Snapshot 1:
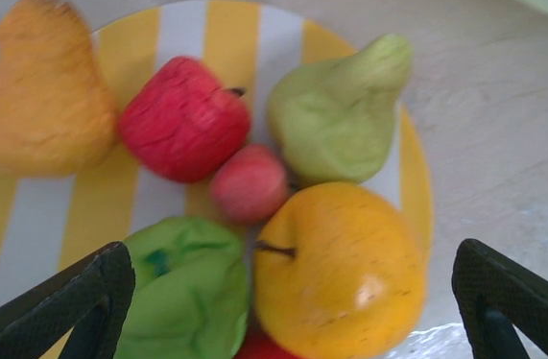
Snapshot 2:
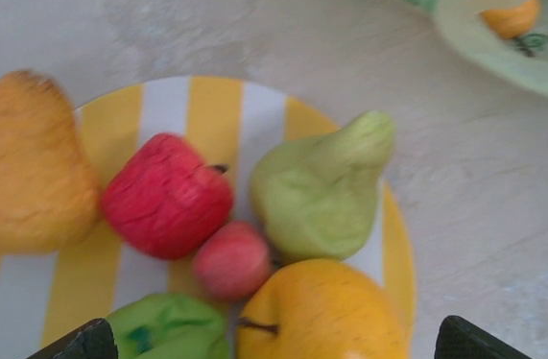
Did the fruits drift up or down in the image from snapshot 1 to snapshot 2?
down
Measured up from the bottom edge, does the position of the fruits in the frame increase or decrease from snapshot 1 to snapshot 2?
decrease
